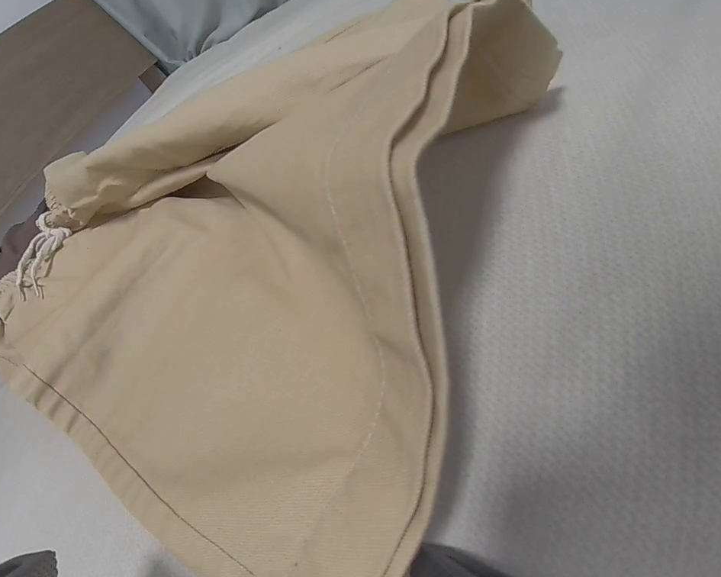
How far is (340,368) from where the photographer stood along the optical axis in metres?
0.111

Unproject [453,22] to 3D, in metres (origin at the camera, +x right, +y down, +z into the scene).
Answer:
(0.026, -0.066, 0.094)

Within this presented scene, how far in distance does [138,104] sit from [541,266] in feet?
4.646

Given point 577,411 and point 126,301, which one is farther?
point 126,301

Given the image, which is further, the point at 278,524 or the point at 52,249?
the point at 52,249

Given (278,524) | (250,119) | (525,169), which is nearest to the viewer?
(278,524)

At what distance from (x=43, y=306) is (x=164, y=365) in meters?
0.236

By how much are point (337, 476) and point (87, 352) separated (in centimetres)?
15.2

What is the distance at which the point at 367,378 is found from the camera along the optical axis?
4.13 inches

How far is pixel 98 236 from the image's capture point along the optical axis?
0.984ft

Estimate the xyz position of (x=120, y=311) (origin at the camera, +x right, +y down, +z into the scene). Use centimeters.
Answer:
(-12.1, 0.9, 17.7)

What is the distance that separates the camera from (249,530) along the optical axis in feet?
0.281

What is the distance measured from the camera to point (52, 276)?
30.3 cm

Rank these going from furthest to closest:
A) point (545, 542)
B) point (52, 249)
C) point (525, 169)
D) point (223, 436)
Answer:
1. point (52, 249)
2. point (525, 169)
3. point (223, 436)
4. point (545, 542)

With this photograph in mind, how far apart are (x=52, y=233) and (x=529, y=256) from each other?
0.419 metres

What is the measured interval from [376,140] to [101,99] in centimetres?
133.0

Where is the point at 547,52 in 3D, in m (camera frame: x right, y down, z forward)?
(0.068, -0.081, 0.130)

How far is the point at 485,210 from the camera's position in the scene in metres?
0.127

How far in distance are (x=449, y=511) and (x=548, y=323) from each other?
48 mm

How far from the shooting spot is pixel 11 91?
76.3 cm

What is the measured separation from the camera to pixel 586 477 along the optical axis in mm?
68

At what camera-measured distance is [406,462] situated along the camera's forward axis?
8.3 cm

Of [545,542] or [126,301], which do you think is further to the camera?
[126,301]
